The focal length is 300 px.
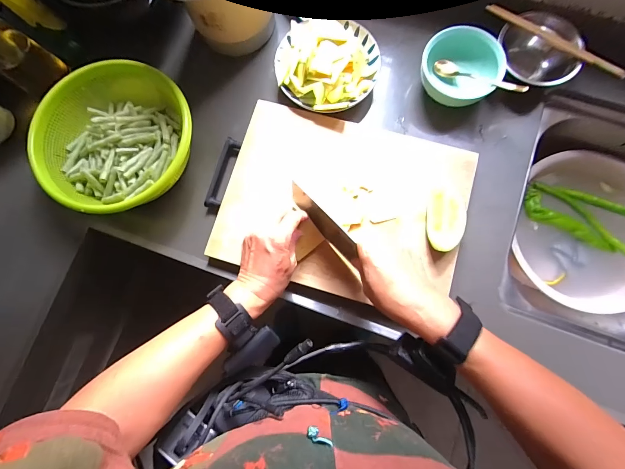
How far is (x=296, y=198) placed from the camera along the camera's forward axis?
1.542 feet

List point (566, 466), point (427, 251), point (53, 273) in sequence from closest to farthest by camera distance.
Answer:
1. point (566, 466)
2. point (427, 251)
3. point (53, 273)

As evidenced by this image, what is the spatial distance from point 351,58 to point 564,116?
1.345 feet

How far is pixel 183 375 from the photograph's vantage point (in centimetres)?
30.0

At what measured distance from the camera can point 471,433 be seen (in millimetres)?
305

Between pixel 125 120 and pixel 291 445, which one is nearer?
pixel 291 445

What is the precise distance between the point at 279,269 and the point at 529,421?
27.2cm

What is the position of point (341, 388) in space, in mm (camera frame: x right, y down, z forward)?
(38, 202, 390)

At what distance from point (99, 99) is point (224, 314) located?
1.469ft

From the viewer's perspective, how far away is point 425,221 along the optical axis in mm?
455

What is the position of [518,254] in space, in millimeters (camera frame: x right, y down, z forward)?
(389, 38, 560)

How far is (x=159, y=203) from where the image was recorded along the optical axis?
20.26 inches

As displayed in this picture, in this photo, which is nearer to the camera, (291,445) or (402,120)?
(291,445)

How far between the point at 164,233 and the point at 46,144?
0.728ft

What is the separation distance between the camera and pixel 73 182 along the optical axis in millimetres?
473

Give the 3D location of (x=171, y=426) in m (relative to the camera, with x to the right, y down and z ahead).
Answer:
(-0.159, 0.216, 0.334)

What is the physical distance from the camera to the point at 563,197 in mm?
627

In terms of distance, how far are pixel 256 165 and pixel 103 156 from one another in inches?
9.55

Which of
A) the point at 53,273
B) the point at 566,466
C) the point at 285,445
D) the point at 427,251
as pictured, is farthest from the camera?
the point at 53,273

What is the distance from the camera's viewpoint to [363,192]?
47.3 cm

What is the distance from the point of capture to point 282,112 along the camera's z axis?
50.2 cm

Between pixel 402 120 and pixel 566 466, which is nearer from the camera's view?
pixel 566 466

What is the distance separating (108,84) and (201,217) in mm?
272
